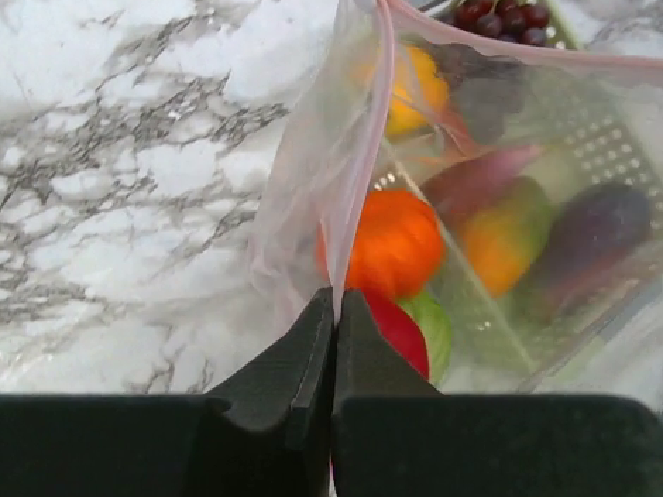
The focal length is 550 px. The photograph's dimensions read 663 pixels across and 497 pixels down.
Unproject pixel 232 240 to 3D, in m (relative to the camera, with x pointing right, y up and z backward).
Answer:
(-0.075, 0.006, -0.424)

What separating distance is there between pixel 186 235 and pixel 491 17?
0.289 m

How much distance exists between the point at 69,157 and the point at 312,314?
342mm

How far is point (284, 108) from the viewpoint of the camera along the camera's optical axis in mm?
452

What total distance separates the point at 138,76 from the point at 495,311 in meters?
0.335

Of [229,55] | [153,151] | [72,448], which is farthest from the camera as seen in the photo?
[229,55]

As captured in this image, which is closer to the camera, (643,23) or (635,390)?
(635,390)

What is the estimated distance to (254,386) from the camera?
0.275ft

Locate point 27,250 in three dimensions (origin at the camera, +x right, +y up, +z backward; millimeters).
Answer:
(-205, -1, -385)

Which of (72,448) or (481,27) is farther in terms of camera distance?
(481,27)

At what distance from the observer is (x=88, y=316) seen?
389 mm

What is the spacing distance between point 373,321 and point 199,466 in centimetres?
8.2

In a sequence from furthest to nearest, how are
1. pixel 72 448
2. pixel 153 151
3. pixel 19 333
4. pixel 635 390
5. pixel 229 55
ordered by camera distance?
1. pixel 635 390
2. pixel 229 55
3. pixel 153 151
4. pixel 19 333
5. pixel 72 448

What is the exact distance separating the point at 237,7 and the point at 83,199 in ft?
0.651

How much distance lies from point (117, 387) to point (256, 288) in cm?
11.5

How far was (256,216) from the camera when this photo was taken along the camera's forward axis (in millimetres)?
429

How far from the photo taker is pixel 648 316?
1.717 feet

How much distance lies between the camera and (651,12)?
59.3 cm

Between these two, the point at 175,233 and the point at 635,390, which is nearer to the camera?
the point at 175,233

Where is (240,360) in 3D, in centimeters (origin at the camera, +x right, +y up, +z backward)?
(-6.6, -8.2, -41.2)

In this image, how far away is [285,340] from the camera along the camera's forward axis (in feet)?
0.346

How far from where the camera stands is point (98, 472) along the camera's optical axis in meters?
0.032

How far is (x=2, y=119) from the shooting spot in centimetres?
39.3
